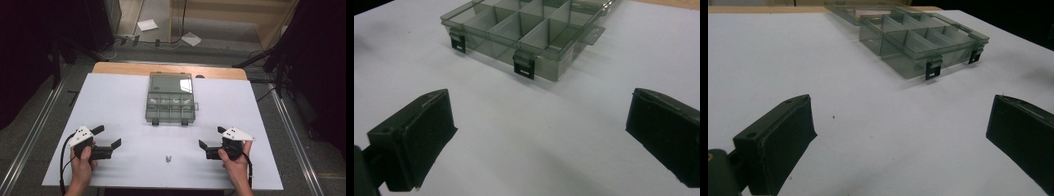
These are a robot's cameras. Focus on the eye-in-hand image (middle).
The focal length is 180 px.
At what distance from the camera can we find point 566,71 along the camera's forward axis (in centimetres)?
21.9

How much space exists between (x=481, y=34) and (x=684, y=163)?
217mm

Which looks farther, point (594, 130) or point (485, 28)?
point (485, 28)

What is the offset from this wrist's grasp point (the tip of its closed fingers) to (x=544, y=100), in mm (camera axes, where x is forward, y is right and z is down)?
(78, 10, -3)

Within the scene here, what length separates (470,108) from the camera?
195 mm

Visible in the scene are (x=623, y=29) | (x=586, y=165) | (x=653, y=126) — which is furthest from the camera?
(x=623, y=29)

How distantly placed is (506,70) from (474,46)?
66 mm

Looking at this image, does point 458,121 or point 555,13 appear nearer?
point 458,121

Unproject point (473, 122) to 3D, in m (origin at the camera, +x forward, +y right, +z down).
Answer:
(0.182, -0.054, 0.026)

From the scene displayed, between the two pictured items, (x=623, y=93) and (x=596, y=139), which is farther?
(x=623, y=93)

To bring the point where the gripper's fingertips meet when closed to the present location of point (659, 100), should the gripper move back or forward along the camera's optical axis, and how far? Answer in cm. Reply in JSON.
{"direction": "back", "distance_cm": 4.1}

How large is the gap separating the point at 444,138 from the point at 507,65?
166mm

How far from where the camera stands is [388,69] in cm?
26.1

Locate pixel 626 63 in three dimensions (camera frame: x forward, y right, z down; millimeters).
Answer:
(217, 123, -43)

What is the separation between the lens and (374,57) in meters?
0.29

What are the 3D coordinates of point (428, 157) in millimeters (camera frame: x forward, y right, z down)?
(70, -39, 23)

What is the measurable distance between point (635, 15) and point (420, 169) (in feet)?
1.16

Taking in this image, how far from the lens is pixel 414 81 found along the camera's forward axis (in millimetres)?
234

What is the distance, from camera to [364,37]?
335 millimetres

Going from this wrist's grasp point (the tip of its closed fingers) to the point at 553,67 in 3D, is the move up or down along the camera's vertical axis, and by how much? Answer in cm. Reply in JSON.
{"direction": "up", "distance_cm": 3.8}

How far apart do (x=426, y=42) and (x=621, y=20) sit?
1.072 ft

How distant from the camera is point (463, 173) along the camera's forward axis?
15.0cm

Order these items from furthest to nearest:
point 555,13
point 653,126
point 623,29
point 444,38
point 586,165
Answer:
point 444,38, point 623,29, point 555,13, point 586,165, point 653,126

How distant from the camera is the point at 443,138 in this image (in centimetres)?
8.0

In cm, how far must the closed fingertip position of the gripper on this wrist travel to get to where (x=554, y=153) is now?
5.9

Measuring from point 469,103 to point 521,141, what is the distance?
7.6 centimetres

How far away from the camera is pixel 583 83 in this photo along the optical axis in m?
0.20
